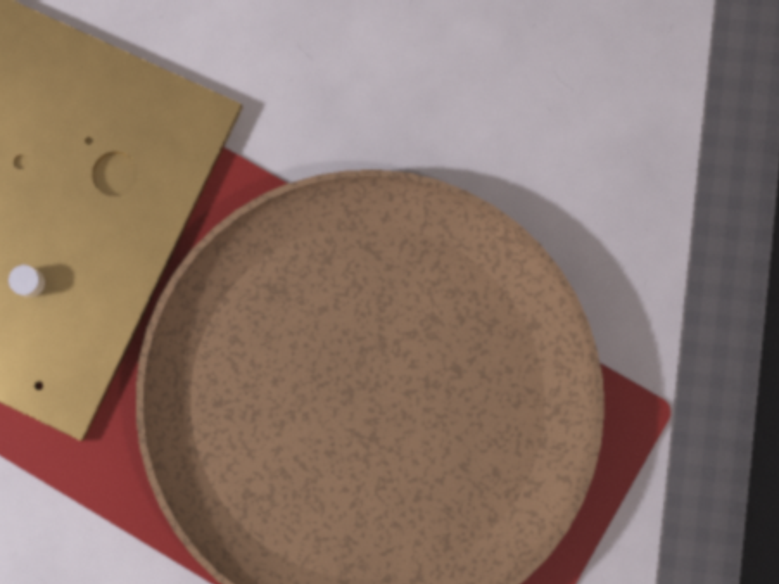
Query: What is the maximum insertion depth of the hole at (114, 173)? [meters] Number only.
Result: 0.006
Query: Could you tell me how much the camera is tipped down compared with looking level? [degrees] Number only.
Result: 84
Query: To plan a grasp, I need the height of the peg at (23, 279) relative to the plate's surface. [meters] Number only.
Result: 0.017
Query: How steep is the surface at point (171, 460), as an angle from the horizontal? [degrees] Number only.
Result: 35
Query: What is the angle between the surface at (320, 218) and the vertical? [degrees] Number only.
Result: 62
